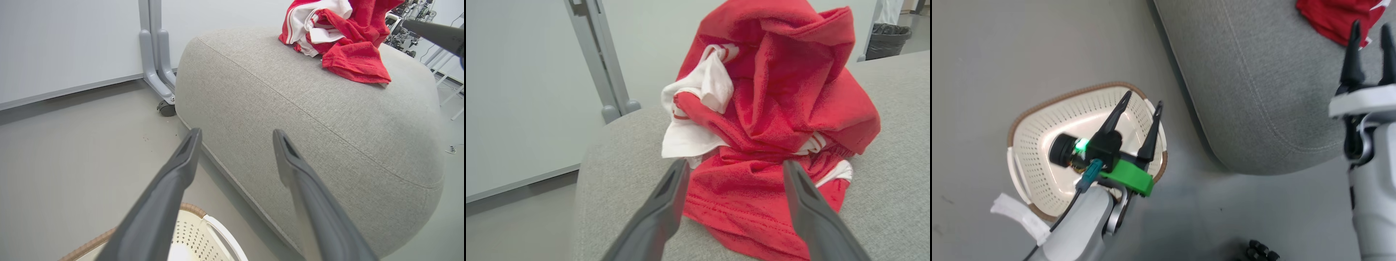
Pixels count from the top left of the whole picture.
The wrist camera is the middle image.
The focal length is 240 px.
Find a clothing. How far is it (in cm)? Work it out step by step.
Location: (771, 119)
Edges: (711, 233), (819, 12)
Span in the image = √((819 - 711)² + (233 - 12)²) = 246 px
Real span ≈ 16.4 cm
Distance from the camera = focal length · real span / span in the image = 240 · 16.4 / 246 = 16.0 cm
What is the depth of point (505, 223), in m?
0.64
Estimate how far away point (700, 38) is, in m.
0.21
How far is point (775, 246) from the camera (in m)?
0.15
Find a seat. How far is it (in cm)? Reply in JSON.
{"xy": [927, 167], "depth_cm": 22.9}
